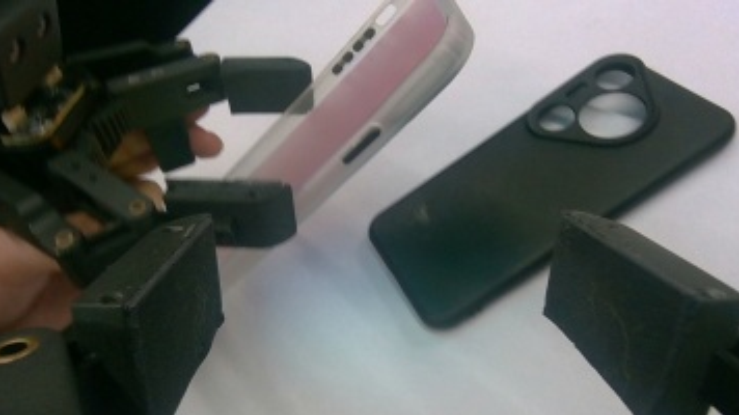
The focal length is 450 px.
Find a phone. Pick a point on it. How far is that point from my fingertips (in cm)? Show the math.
Where the fingertips would meet: at (387, 275), depth ≈ 11.2 cm
Phone: at (607, 140), depth ≈ 21.2 cm
Forward = object depth - fingertip depth = 21.2 - 11.2 = 10.0 cm
Right of the fingertips ≈ 11.2 cm
Down from the fingertips ≈ -5.8 cm
Distance = sqrt(forward^2 + right^2 + down^2) = sqrt(10.0^2 + 11.2^2 + (-5.8)^2) = 16.1 cm
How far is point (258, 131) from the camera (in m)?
0.349
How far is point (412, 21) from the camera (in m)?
0.155
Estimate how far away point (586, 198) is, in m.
0.205
